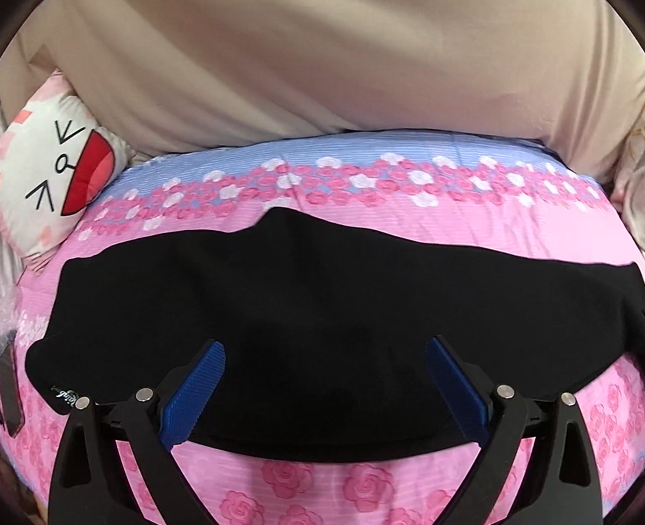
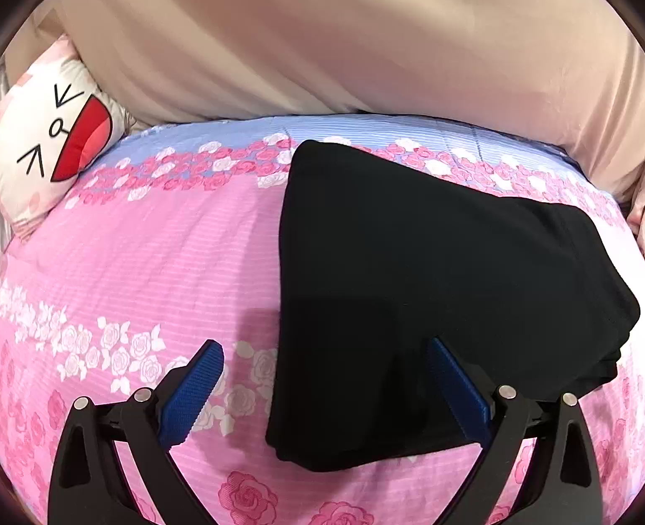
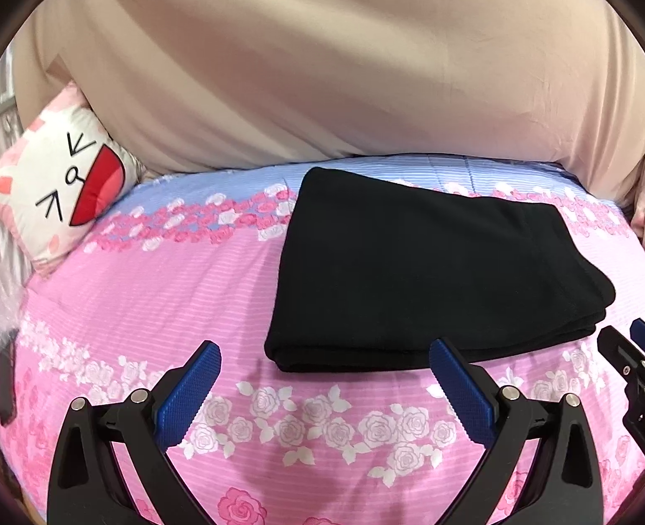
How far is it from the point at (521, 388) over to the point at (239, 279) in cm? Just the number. 28.2
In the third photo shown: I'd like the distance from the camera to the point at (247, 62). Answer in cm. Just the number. 25.7
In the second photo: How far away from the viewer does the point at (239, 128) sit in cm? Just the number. 37.0
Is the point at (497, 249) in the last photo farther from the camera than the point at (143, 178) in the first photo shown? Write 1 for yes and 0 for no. 0
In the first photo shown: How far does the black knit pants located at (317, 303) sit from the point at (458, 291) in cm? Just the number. 12.9
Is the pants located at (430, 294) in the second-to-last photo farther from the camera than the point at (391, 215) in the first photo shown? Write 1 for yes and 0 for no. 0
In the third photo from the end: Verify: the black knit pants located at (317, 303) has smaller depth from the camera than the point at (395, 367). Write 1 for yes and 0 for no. 0
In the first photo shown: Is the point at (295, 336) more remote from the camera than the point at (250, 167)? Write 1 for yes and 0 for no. 0
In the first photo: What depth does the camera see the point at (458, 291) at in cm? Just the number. 21.1
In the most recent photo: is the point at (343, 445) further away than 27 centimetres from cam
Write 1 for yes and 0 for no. 0
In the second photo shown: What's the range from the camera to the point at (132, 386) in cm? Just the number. 13.3
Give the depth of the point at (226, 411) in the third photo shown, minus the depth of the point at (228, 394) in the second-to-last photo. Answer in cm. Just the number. 2.3
